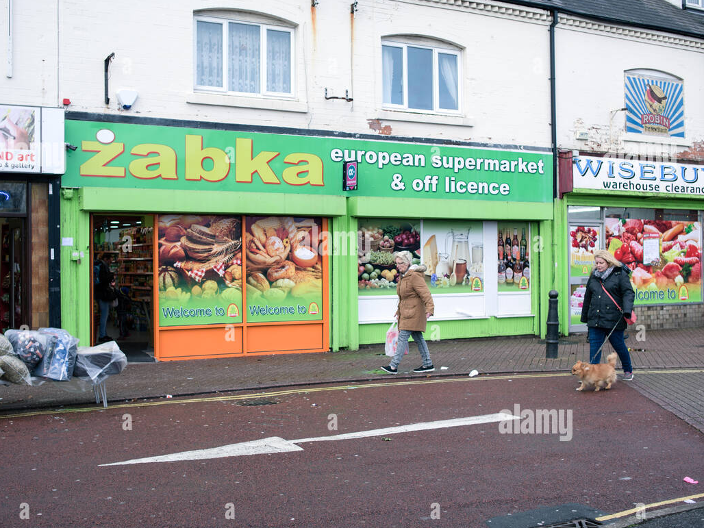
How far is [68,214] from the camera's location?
12234 millimetres

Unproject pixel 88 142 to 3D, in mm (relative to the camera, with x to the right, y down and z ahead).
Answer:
(-4328, -1987, 12354)

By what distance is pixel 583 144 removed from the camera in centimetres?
1737

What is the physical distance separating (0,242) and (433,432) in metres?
9.24

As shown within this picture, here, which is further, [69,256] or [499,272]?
[499,272]

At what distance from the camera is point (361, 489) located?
18.8 feet

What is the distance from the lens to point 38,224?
39.6 feet

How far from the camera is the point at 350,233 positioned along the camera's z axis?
1464 cm

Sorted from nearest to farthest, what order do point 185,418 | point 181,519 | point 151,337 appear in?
point 181,519 → point 185,418 → point 151,337

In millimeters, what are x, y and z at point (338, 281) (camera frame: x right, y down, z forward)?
(-256, 328, 14463)

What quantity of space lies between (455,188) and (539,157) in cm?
235

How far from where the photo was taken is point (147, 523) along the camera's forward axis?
492 centimetres

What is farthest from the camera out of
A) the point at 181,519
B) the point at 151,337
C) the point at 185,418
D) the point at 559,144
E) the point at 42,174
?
the point at 559,144

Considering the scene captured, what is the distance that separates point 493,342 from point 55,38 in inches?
394

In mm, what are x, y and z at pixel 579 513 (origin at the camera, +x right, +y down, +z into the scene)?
(1571, 1721, 5243)

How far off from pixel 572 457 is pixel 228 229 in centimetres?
840

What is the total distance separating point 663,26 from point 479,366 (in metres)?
10.9

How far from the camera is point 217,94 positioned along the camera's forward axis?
44.5ft

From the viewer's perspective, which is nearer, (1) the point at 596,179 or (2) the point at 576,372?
(2) the point at 576,372

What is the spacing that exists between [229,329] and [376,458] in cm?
732

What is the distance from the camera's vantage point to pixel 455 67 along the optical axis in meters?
16.1

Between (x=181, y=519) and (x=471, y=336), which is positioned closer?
(x=181, y=519)

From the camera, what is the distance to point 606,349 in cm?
1392
